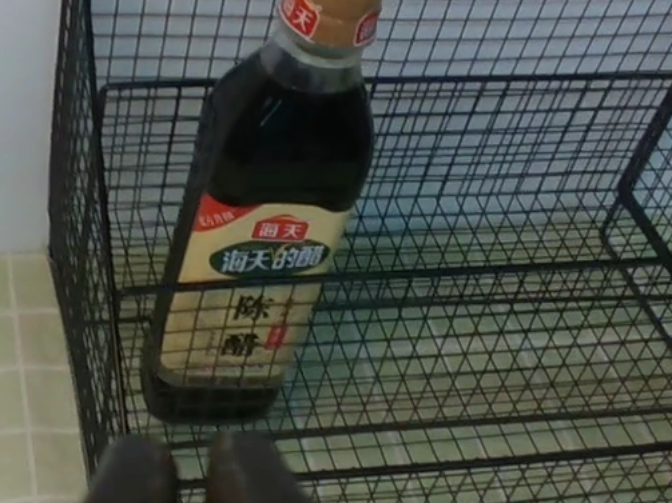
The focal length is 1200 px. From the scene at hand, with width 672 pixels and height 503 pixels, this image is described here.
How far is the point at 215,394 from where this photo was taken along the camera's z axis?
1.864 ft

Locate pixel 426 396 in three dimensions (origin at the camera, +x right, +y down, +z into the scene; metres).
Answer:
(0.049, 0.080, 0.677)

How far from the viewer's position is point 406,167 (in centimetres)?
72.6

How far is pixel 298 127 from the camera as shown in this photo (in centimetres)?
46.8

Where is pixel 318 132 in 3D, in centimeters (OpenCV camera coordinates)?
(-0.7, -4.6, 47.1)

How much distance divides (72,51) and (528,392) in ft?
1.082

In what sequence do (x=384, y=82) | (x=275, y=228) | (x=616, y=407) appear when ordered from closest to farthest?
1. (x=275, y=228)
2. (x=384, y=82)
3. (x=616, y=407)

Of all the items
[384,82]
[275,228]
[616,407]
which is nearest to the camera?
[275,228]

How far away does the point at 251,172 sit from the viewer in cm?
47.7

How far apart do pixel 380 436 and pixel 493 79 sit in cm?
19.5

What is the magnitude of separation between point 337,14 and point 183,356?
7.33 inches

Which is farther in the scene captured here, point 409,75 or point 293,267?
point 409,75

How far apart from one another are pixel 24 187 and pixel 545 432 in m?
0.315

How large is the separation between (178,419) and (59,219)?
12.2 centimetres

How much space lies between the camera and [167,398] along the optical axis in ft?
1.858

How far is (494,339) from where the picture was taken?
724mm

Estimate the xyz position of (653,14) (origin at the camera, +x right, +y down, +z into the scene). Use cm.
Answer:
(17.1, -13.0, 68.7)

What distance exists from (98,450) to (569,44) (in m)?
0.343

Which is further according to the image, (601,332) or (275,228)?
(601,332)

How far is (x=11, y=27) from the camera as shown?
55.6 centimetres

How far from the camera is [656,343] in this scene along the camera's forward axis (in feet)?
2.501

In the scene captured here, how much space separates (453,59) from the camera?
0.669 metres

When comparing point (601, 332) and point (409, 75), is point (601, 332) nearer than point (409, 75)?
No
